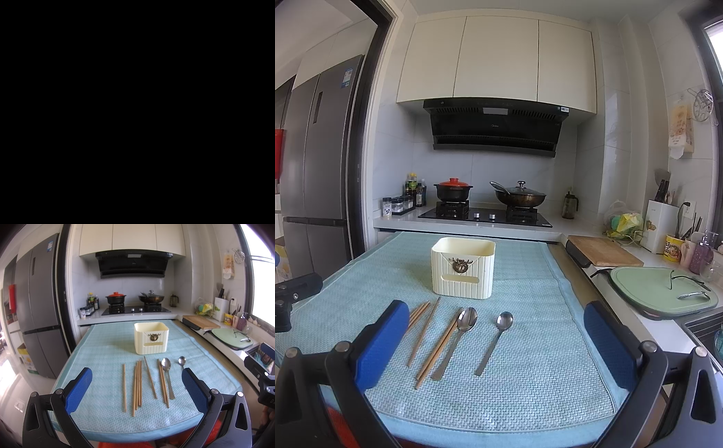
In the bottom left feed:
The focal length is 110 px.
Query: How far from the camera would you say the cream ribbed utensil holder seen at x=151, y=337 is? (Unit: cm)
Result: 48.5
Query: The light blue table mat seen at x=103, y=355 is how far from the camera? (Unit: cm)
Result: 52.6
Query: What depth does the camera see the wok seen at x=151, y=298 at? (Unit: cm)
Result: 110.5
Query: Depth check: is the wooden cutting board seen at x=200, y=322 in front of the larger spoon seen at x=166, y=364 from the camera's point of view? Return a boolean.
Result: false
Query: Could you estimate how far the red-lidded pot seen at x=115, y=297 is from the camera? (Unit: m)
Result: 1.104
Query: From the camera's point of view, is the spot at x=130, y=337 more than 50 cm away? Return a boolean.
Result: true
